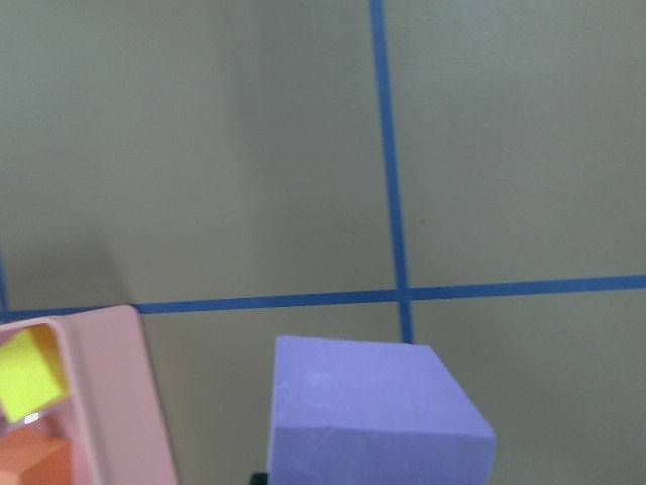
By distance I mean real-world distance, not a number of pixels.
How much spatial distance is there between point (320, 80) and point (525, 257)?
216mm

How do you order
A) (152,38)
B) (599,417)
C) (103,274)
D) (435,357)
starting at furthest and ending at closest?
(103,274), (152,38), (599,417), (435,357)

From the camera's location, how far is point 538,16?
1.125 ft

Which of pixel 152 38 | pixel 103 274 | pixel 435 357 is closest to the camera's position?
pixel 435 357

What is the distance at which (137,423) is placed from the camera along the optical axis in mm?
406

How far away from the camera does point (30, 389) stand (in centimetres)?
38.8

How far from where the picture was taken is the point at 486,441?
118 mm

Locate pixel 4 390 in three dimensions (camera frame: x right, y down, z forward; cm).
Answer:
(-26.7, 12.6, 38.9)

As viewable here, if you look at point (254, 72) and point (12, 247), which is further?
point (12, 247)

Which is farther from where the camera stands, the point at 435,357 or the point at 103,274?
the point at 103,274

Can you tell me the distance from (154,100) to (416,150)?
0.239 m

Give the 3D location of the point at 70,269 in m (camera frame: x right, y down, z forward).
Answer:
(-0.248, 0.028, 0.457)

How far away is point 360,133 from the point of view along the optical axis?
380 millimetres

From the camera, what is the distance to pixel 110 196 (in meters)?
0.440

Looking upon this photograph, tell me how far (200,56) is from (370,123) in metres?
0.164

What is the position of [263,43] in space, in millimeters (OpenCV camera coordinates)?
(-50, -166, 394)

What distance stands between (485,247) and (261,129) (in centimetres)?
20.8

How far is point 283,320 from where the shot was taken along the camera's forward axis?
0.406 meters

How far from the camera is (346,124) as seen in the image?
38.2cm

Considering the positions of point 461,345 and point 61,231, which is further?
point 61,231

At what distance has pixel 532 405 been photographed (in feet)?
1.190

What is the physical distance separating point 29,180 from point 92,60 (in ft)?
0.443

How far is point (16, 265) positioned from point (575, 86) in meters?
0.532
